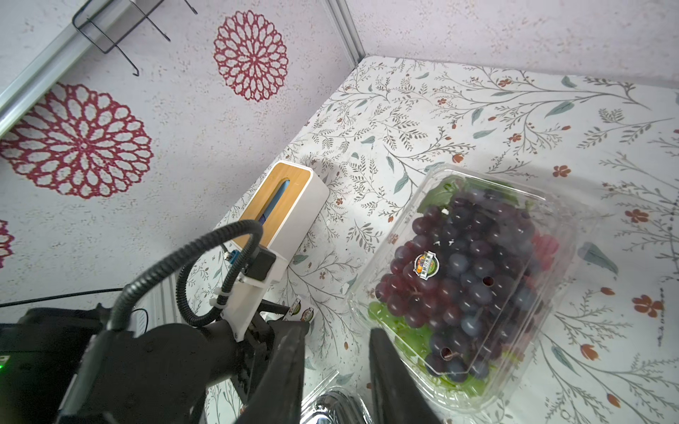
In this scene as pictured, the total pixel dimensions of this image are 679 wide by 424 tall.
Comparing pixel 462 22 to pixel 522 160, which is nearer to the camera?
pixel 522 160

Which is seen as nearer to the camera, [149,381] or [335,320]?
[149,381]

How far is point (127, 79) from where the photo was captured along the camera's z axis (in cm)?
45.3

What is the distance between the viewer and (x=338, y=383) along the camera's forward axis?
0.295m

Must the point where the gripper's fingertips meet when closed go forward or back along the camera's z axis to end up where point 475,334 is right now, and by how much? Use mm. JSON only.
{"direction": "forward", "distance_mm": 102}

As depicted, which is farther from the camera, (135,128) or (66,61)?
(135,128)

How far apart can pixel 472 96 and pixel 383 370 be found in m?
0.450

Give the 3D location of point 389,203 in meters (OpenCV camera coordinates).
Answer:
(0.085, -0.007, 0.383)

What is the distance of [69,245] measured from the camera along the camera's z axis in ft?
1.685

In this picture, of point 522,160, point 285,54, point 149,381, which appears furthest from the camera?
point 285,54

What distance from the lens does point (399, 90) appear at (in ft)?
1.651

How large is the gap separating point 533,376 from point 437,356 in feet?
0.299

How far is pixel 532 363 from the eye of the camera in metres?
0.221

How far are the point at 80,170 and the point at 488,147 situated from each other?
744 millimetres

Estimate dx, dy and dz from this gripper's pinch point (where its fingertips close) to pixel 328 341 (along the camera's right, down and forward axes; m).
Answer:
(-0.012, 0.121, 0.231)

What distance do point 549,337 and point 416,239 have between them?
0.474ft

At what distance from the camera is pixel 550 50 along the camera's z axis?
0.357m

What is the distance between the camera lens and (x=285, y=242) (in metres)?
0.407

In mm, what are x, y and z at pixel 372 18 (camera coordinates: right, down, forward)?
(84, -421, 563)

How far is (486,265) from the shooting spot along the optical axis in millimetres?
204

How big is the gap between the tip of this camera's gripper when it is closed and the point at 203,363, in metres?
0.124

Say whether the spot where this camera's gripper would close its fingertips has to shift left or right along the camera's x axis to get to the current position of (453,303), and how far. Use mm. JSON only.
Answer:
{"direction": "right", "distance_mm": 105}

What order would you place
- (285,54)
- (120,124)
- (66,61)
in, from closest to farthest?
1. (66,61)
2. (120,124)
3. (285,54)

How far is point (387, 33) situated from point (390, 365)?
0.663 m

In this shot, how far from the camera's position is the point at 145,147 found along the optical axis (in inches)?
20.36

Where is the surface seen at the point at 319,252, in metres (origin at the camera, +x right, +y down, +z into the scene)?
(-0.029, 0.071, 0.407)

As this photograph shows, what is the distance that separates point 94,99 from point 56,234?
280 mm
